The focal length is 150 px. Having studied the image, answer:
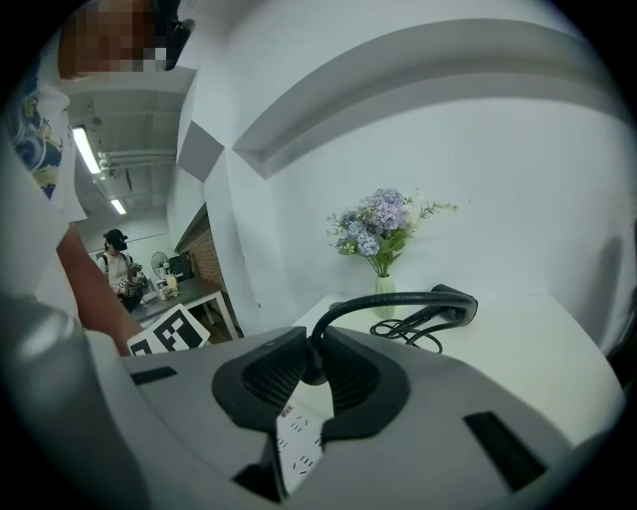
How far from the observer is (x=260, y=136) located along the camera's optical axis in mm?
572

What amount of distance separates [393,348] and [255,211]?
741 millimetres

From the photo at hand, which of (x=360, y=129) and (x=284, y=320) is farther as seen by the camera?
(x=284, y=320)

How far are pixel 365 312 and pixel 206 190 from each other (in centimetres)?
111.2

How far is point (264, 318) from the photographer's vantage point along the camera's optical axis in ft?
2.209

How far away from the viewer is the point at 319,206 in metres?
0.578

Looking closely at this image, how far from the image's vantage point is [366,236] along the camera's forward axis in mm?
281

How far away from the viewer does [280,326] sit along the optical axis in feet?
2.407

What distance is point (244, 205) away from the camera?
63.7cm

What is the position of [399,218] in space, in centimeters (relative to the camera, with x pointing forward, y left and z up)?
(24.5, -14.6, 6.0)

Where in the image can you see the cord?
[380,298]

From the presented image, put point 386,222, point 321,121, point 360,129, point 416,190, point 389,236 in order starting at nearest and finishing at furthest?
point 386,222, point 389,236, point 416,190, point 360,129, point 321,121

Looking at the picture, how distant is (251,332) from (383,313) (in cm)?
82.6

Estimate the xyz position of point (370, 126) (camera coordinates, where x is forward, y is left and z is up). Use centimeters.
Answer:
(39.2, -17.3, 41.3)

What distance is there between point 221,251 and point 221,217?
0.716ft

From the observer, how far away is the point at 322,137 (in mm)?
498

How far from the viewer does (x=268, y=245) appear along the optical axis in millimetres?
723

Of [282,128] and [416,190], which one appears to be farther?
[282,128]

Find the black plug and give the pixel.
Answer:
[313, 367]
